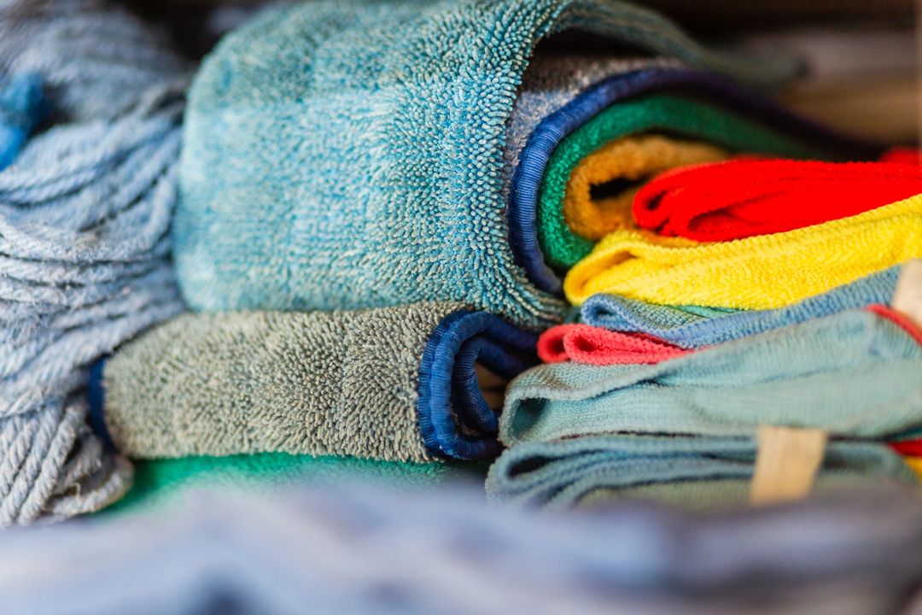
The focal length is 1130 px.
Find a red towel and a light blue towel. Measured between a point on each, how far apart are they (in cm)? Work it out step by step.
Red towel: pixel (602, 347), depth ≈ 46.8 cm
Light blue towel: pixel (668, 468), depth ≈ 41.1 cm
Gap in the image plane ≈ 4.6 cm
Depth gap = 46.8 - 41.1 = 5.7 cm
Distance = sqrt(gap in the image plane^2 + depth gap^2) = sqrt(4.6^2 + 5.7^2) = 7.3 cm
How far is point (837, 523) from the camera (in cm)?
35.1
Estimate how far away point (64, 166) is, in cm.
50.4
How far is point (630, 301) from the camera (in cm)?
46.9
